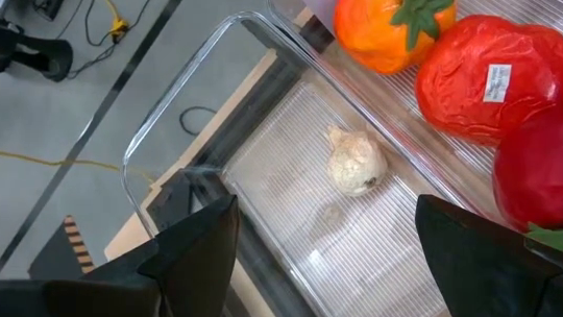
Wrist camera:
3D distance between the small garlic bulb near (356, 161) and the orange pepper near (392, 15)	10 cm
the small garlic bulb near (356, 161) camera distance	23 cm
distance from pixel (55, 272) to pixel (321, 99)	212 cm
3D dist pixel (370, 164) to pixel (187, 19)	157 cm
estimated depth of pixel (321, 99)	29 cm
range to the orange pepper near (392, 15)	20 cm
pixel (370, 164) camera distance	23 cm
